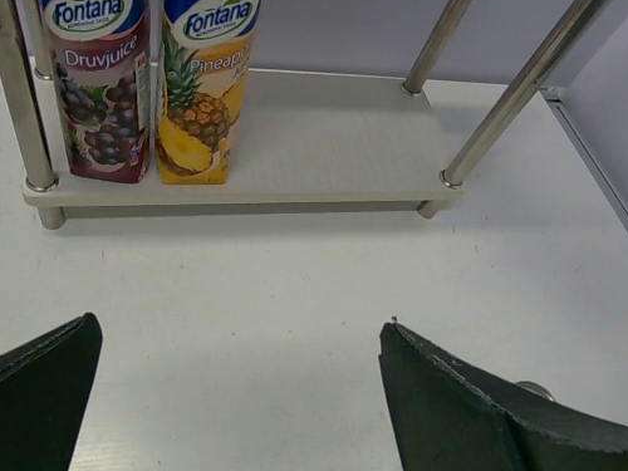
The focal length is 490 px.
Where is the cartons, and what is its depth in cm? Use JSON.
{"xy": [97, 82], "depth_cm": 37.9}
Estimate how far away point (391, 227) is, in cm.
62.1
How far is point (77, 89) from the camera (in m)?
0.386
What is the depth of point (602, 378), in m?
0.570
